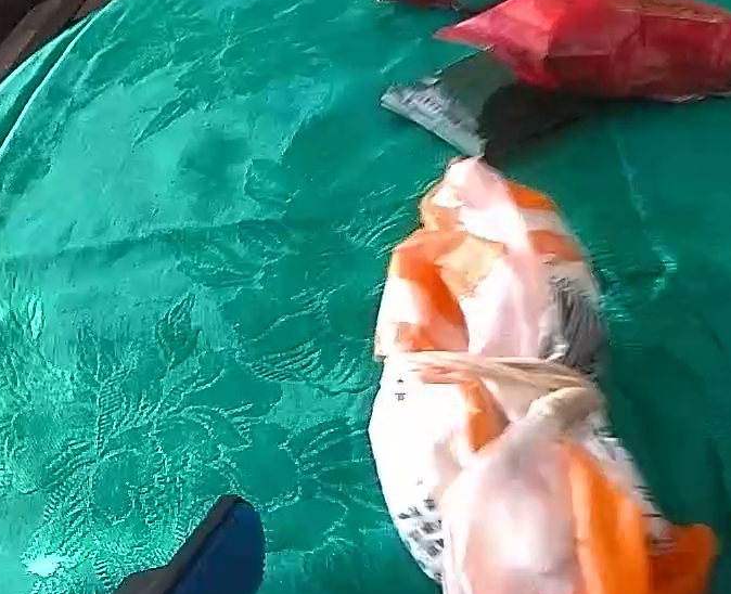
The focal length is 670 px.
The spot at (214, 36) has a depth from the camera of twenty-eight centimetres.
The picture puts the spot at (401, 339) at a depth of twelve centimetres.
In this image, the depth of the spot at (196, 294) is roughly eighteen centimetres.
Looking at the spot at (483, 102) and the spot at (454, 423), what sits nearer the lens is the spot at (454, 423).
The distance between the lens and the spot at (150, 134) is twenty-four centimetres.
